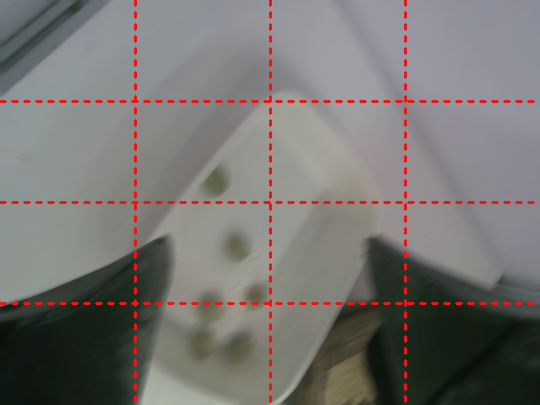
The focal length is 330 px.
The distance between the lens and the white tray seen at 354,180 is 20.0 inches.
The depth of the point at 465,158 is 26.8 inches.
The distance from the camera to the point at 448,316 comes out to 3.1 inches.
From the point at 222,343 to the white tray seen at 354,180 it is 12.0 inches.
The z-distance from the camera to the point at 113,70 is 14.1 inches.
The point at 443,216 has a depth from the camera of 30.2 inches.
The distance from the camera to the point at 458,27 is 18.9 inches.
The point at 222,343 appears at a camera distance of 17.6 inches.
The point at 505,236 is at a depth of 32.6 inches.
